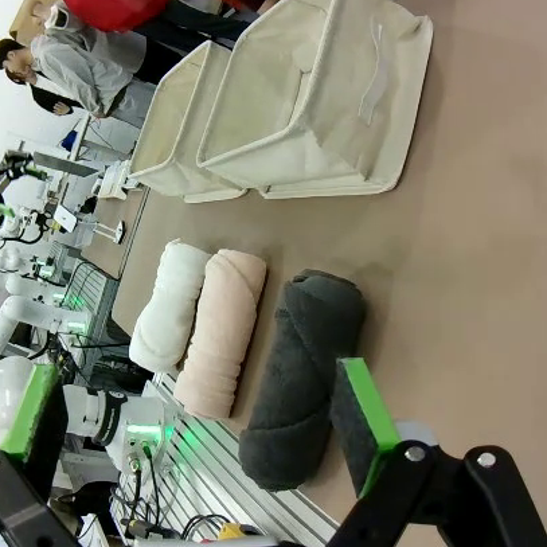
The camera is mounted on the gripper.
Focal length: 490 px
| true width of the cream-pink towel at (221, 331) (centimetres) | 7.0 |
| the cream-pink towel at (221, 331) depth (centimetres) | 59.3 |
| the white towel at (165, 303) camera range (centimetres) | 75.7 |
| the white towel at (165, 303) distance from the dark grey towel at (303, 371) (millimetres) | 373 |
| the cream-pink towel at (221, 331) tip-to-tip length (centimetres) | 21.2 |
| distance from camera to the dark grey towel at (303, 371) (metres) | 0.417 |
